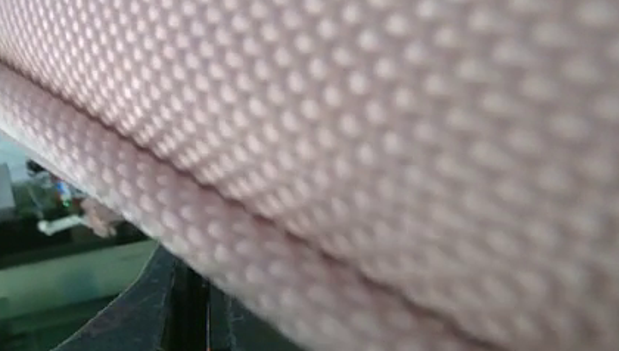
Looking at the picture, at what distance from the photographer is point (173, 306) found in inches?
3.74

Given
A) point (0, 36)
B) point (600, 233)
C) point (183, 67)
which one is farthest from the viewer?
point (0, 36)

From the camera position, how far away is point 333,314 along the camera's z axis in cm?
6.2

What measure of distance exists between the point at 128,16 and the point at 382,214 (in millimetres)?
42

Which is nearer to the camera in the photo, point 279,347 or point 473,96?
point 473,96

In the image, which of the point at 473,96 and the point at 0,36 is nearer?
the point at 473,96

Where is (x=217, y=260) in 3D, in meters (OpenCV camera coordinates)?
(-0.010, 0.009, 0.071)

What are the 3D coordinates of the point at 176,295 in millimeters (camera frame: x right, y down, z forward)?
(-21, 19, 98)

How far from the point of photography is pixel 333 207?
0.065 metres

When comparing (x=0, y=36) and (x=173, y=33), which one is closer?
(x=173, y=33)

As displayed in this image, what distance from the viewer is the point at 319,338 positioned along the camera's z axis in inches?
2.46

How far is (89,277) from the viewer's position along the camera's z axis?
3114 mm

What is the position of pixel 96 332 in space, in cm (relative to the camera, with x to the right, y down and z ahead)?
(-2.8, 2.1, 8.2)

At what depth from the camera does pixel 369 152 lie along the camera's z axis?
6.2 cm

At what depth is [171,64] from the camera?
75mm

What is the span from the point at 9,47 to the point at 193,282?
5.0 cm

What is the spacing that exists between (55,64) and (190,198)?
35 millimetres

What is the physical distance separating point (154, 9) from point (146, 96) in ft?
0.035

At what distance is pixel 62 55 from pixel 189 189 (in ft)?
0.105

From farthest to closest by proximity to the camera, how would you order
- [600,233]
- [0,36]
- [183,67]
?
[0,36], [183,67], [600,233]

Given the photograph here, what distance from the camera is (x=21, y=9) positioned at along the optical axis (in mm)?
96

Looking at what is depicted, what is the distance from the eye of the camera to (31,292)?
3026 mm
